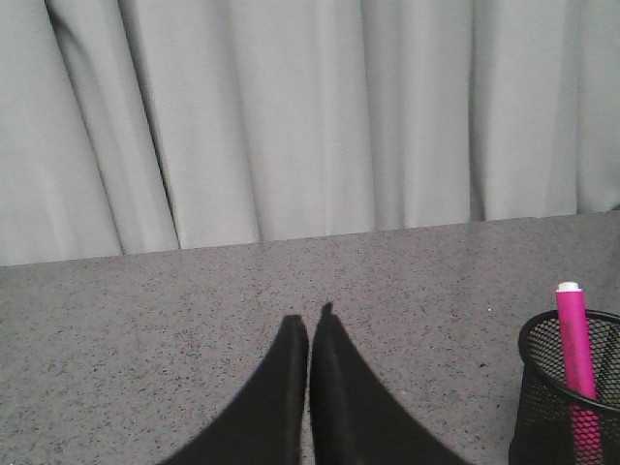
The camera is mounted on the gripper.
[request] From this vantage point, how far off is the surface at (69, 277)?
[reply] 23 inches
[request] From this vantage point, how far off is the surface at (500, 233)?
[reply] 25 inches
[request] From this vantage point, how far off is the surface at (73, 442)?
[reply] 14 inches
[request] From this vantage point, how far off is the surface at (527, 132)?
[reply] 24 inches
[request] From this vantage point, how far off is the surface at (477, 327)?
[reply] 18 inches
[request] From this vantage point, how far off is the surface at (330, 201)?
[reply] 25 inches
